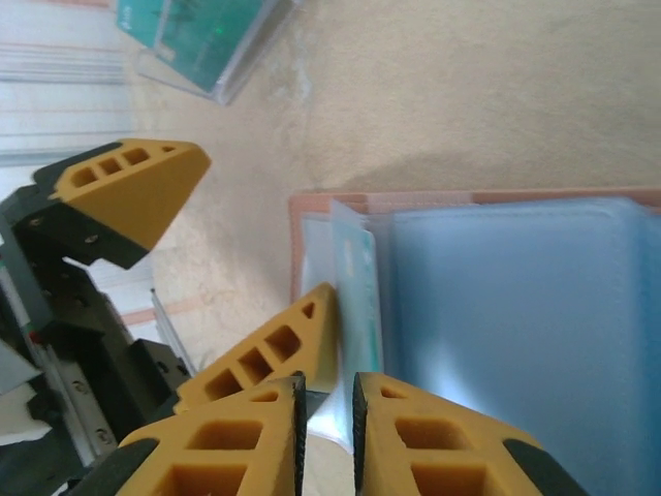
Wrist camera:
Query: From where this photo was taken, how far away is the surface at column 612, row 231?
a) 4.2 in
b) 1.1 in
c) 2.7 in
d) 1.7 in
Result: c) 2.7 in
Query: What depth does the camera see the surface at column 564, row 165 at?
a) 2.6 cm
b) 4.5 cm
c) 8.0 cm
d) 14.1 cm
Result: c) 8.0 cm
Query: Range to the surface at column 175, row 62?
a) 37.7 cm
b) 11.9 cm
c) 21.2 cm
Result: c) 21.2 cm
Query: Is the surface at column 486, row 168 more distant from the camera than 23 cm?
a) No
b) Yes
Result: a) No
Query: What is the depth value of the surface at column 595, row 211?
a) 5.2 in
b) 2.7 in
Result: b) 2.7 in
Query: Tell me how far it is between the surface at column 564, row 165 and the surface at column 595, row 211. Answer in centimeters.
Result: 1.4 cm
